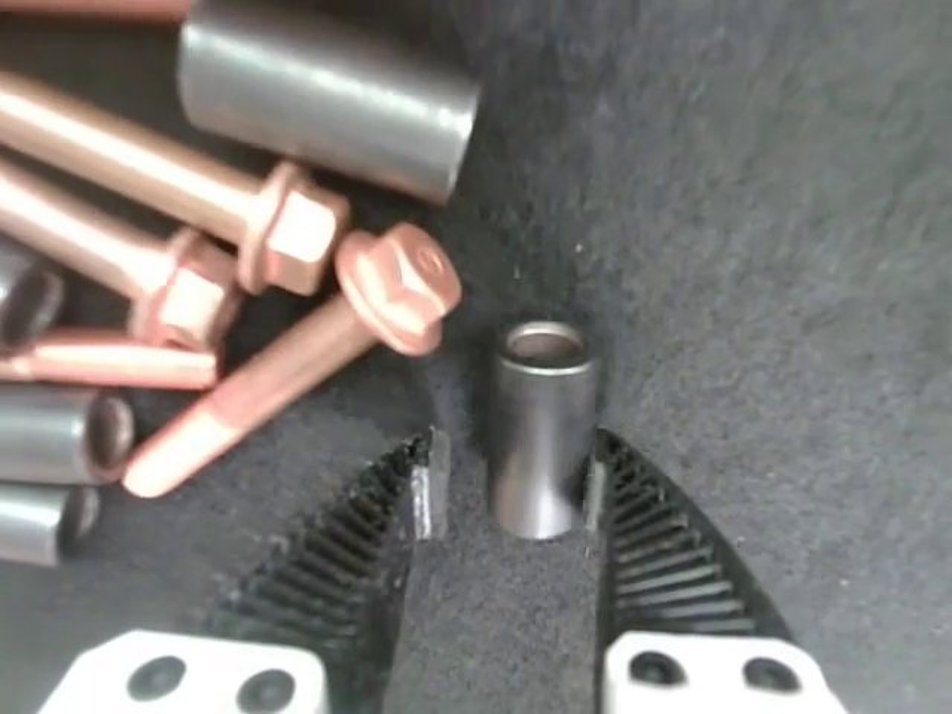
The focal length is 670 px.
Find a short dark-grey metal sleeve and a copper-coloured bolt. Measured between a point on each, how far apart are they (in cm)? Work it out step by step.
Short dark-grey metal sleeve: pixel (292, 82), depth ≈ 9.1 cm
Copper-coloured bolt: pixel (397, 278), depth ≈ 10.4 cm
Difference across the image ≈ 2.8 cm
Depth difference = 10.4 - 9.1 = 1.3 cm
Total distance = √(difference across the image² + depth difference²) = √(2.8² + 1.3²) = 3.1 cm
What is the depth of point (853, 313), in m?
0.112
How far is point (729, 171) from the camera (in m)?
0.103
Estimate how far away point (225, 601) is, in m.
0.086
